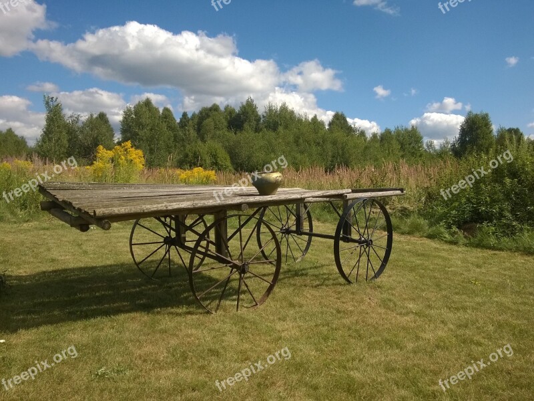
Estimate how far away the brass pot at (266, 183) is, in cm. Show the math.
Edge pixels: (251, 178), (282, 178)
True size: about 34.2 cm
Apparent size = 282 - 251 = 31 px
Focal length: about 390 px
Distance from the camera = focal length * true size / apparent size = 390 * 34.2 / 31 = 430.3 cm
